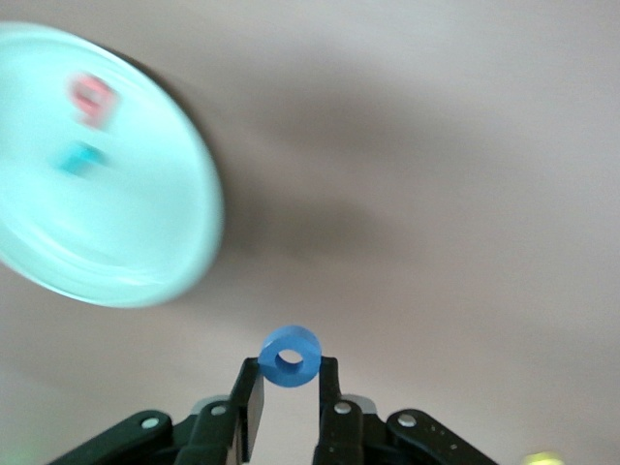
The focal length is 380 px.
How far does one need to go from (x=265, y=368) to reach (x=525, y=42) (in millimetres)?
230

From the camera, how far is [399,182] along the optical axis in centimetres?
26.3

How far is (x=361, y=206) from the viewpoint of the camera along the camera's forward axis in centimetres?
27.4

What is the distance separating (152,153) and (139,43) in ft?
0.229

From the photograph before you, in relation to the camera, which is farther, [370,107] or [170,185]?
[170,185]

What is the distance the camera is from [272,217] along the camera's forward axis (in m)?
0.284

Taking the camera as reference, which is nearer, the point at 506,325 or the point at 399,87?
the point at 399,87

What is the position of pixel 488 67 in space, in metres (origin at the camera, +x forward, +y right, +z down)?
(0.225, 0.106, -0.102)

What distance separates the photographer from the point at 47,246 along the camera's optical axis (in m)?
0.303

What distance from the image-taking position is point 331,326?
1.077 feet

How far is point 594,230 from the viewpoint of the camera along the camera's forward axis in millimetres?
266

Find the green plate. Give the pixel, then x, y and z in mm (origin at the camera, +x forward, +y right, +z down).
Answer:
(145, 263), at (303, -135, 21)

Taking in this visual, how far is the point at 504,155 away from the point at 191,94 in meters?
0.212

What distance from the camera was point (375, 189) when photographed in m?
0.267

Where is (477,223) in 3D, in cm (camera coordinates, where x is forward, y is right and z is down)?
(27.2, 11.9, -1.0)

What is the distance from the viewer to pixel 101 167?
272 mm

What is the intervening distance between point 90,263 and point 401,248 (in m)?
0.253
